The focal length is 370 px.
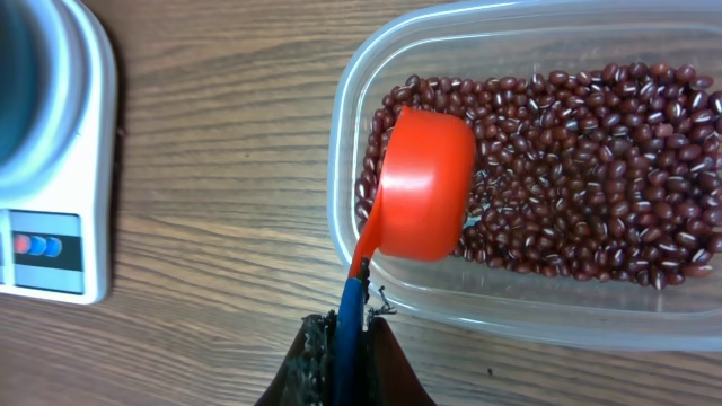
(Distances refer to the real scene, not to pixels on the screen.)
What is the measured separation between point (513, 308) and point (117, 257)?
26.0cm

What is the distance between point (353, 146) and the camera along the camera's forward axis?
144mm

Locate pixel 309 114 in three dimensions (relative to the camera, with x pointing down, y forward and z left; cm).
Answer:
(-5.3, 22.4, 3.0)

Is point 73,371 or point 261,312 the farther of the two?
point 73,371

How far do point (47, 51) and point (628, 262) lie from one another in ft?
1.09

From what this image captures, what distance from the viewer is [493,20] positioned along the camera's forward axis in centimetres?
13.2

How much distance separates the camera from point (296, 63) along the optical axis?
0.746ft

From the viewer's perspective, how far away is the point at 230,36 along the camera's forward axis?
24.0cm

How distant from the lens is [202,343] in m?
0.24

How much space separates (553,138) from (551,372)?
0.389ft

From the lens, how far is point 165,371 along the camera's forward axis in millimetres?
243

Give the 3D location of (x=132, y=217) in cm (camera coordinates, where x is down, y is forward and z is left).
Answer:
(1.1, 25.5, 15.8)

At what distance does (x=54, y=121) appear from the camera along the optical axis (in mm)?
227

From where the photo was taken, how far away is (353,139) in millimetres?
144

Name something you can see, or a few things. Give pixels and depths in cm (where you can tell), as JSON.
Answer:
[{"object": "tub", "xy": [341, 169], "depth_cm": 14.0}, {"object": "beans", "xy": [564, 169], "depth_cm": 16.2}, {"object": "scoop", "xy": [423, 186]}]

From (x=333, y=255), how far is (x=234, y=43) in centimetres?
15.3

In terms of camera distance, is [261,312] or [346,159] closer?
[346,159]

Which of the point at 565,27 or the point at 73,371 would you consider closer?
the point at 565,27
